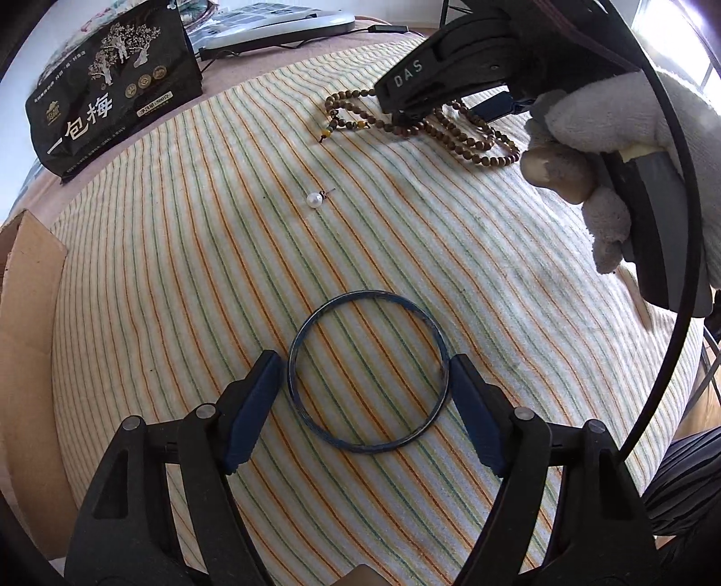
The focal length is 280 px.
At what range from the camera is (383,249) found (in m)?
0.136

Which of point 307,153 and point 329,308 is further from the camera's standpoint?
point 307,153

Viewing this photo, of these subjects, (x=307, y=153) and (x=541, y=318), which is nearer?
(x=541, y=318)

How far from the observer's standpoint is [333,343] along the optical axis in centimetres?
11.6

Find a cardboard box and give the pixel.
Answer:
(27,316)

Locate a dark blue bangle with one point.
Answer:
(367, 371)

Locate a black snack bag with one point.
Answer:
[108, 86]

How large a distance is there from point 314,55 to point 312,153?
0.216 metres

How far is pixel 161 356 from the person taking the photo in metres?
0.108

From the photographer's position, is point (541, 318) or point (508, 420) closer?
point (508, 420)

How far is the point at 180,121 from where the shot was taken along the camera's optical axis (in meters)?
0.189

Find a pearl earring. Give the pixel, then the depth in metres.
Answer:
(314,199), 0.142 metres

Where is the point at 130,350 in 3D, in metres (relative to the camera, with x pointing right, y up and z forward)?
(-0.125, -0.035, 0.108)

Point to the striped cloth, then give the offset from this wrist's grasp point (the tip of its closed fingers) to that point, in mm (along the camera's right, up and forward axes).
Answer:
(180,271), offset (-97, 42, -4)

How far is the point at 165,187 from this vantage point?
0.153 meters

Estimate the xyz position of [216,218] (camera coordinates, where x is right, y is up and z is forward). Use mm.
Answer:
(-83, 38, 141)

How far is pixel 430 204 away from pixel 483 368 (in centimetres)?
9.1

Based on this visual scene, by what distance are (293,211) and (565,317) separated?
161 mm

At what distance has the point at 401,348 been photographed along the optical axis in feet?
0.382

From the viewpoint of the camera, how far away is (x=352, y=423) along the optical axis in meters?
0.103

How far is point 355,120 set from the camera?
0.178 metres

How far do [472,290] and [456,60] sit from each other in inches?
4.12
